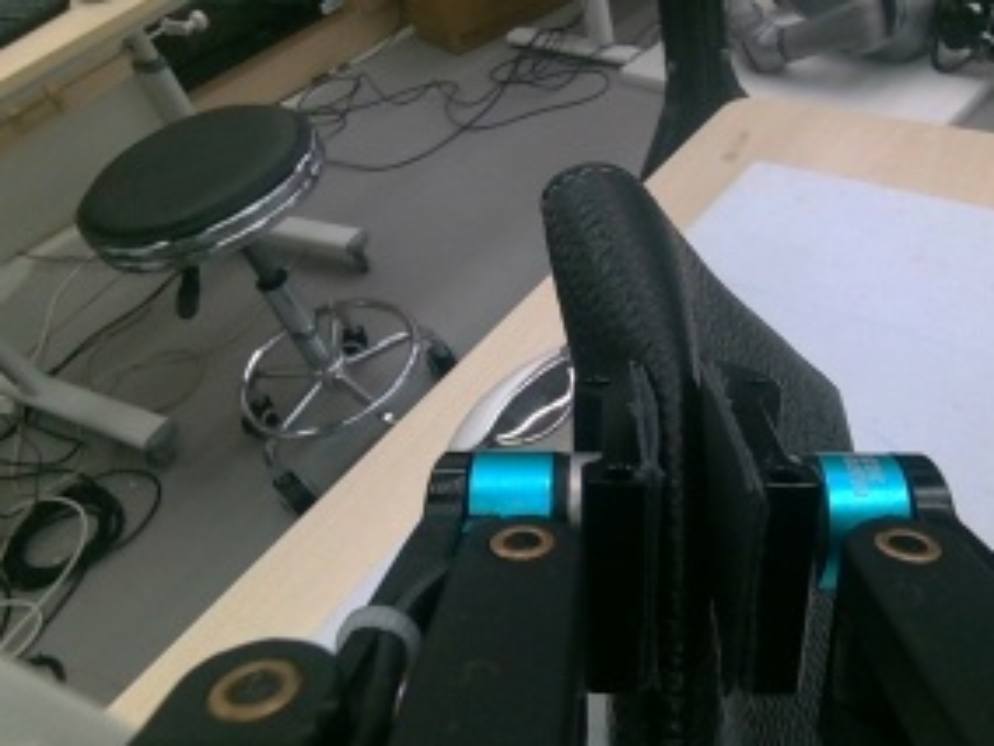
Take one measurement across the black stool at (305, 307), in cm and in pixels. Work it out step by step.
Physical size ≈ 52.9 cm
Endpoints: (156, 134), (387, 401)
Size in the image = √((387 - 156)² + (401 - 134)²) = 353 px
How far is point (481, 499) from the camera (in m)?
0.09
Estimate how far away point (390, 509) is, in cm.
39.8
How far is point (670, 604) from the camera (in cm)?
9.6
